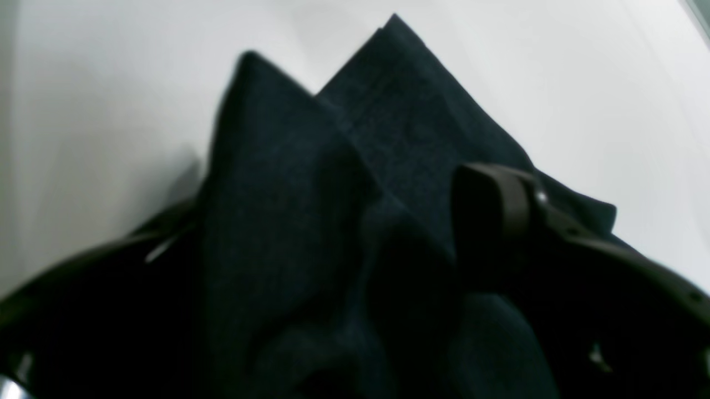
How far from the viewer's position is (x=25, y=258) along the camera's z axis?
0.08 metres

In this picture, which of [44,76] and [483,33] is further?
[483,33]

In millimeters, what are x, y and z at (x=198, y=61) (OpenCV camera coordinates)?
(-58, -50, 106)

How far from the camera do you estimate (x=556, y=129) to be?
0.590 feet

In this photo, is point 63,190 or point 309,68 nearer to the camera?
point 63,190

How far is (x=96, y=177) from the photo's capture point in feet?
0.29

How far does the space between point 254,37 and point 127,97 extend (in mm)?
49

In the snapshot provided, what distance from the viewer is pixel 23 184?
3.26 inches

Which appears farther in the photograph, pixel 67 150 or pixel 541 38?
pixel 541 38

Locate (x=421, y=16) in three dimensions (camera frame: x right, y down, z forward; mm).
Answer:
(31, -96, 155)

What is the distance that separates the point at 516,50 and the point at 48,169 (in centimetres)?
22.2

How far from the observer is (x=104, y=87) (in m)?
0.09

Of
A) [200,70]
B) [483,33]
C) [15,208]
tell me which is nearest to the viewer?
[15,208]

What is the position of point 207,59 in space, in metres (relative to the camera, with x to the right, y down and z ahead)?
(-0.055, -0.052, 0.108)

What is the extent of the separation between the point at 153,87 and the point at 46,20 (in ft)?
0.12

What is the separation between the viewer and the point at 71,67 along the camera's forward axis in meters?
0.09

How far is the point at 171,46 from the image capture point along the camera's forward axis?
10.4 cm

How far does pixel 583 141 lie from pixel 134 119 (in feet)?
0.76

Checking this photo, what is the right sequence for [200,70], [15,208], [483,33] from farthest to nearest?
[483,33]
[200,70]
[15,208]

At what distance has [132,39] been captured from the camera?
3.91 inches

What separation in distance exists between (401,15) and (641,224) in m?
0.20

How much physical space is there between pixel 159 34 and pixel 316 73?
0.180 feet

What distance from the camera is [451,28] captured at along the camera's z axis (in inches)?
6.36
